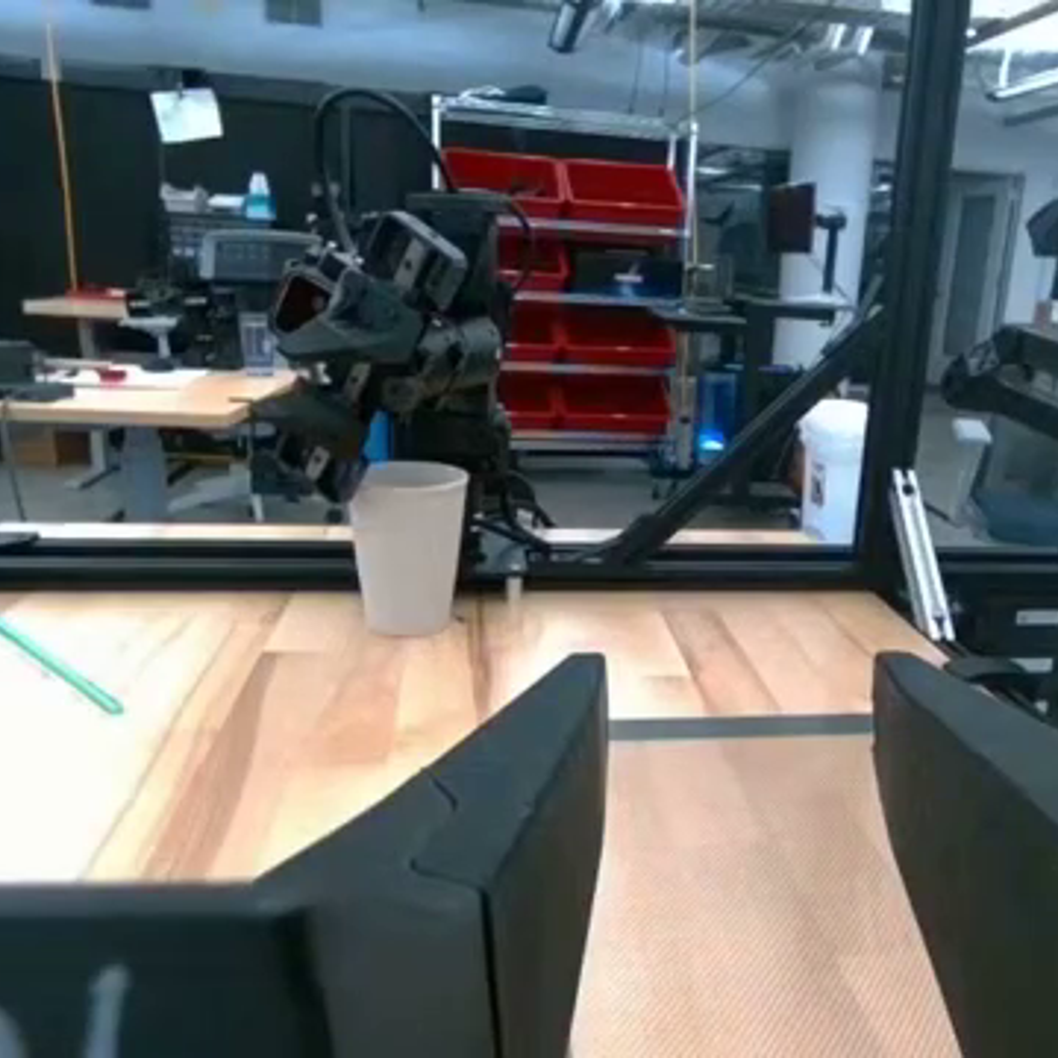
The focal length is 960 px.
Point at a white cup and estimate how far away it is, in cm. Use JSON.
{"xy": [409, 551], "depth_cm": 63.8}
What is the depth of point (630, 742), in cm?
53.7
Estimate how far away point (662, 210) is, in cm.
420.5
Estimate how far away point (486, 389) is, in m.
0.699
